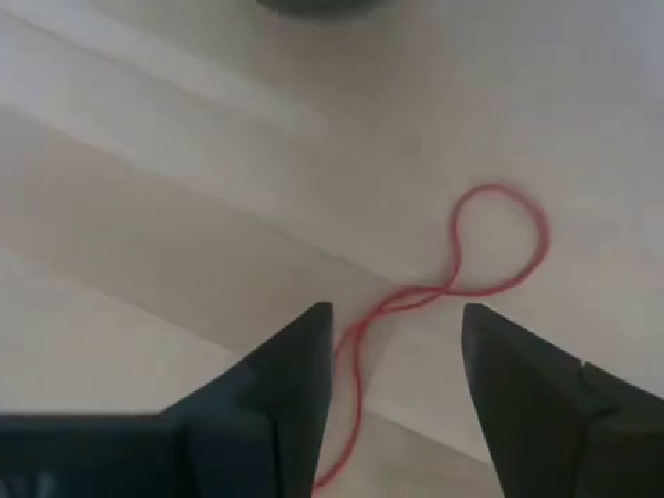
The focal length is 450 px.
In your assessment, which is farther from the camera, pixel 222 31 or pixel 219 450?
pixel 222 31

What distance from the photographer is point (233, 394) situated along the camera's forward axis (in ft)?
0.202

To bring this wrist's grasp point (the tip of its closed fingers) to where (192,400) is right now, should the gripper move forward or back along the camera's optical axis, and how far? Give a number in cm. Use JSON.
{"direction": "back", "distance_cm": 4.7}

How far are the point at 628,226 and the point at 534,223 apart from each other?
34 millimetres

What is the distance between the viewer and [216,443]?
3.8 cm

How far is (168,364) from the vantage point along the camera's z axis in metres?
0.172

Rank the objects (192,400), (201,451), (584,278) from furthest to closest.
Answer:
(584,278), (192,400), (201,451)

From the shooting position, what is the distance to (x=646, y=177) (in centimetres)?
15.2

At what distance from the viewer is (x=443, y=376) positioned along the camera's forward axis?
0.163 meters

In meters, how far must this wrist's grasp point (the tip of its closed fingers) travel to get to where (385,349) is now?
0.059

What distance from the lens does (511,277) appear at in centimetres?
15.9

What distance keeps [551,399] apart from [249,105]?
13.9 centimetres

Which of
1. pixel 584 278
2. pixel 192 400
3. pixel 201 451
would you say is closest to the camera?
pixel 201 451

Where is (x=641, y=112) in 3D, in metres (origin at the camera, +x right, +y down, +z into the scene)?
(0.109, -0.048, 0.151)

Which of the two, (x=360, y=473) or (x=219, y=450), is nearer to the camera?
(x=219, y=450)

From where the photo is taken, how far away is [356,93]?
160 millimetres

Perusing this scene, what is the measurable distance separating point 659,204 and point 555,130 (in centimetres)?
4.6

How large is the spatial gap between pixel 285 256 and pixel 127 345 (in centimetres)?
6.9

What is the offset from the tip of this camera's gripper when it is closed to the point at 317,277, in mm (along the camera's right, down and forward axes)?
(-22, -8, 57)

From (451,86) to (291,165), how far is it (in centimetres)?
6.4

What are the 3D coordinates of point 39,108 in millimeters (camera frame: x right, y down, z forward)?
(-108, -52, 171)

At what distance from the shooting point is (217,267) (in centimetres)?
16.8

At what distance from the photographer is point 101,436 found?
0.112ft

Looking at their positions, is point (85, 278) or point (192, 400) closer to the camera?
point (192, 400)

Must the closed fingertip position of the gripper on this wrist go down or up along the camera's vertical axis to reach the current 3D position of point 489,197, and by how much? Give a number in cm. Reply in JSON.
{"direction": "up", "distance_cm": 3.7}

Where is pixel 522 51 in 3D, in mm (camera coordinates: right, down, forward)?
(67, -70, 154)

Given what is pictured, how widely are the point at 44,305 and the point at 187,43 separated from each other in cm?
11.2
